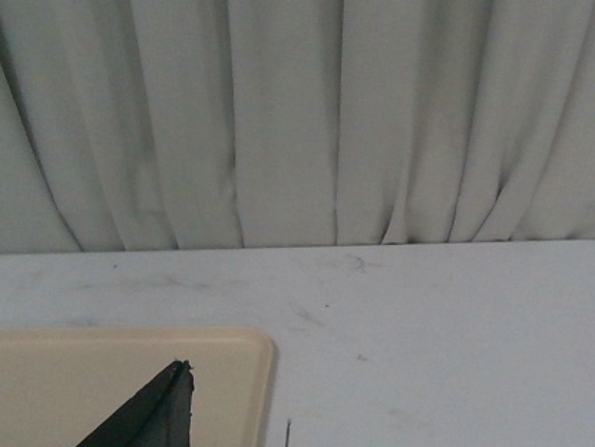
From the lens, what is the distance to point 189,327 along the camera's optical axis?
0.503m

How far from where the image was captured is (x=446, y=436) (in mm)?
393

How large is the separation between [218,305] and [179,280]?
2.48 inches

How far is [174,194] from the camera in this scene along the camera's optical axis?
0.576 metres

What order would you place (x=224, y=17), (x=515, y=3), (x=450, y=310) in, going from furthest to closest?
(x=450, y=310) → (x=224, y=17) → (x=515, y=3)

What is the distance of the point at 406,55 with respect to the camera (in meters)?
0.471

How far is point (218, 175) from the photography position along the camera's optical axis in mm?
564

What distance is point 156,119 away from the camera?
524mm

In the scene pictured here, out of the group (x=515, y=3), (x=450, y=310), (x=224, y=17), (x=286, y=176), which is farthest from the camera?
(x=286, y=176)

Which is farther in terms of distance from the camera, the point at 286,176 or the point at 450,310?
the point at 286,176

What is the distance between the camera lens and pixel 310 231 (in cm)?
60.5

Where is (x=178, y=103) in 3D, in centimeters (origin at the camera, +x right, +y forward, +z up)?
(-10.3, 51.4, 10.5)

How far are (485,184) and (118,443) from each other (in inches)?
20.50

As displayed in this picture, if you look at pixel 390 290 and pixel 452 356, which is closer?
pixel 452 356

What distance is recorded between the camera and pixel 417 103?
502 mm

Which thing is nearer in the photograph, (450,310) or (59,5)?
(59,5)

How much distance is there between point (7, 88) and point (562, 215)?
0.549m

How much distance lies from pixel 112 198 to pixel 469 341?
365 millimetres

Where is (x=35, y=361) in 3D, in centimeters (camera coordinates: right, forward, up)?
(-21.6, 49.2, -11.5)

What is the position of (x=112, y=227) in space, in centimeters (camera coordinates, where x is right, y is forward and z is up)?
(-19.1, 61.5, -0.4)

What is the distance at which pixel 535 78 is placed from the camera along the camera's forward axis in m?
0.483

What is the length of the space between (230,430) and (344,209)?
10.03 inches

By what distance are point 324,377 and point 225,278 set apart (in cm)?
17.2
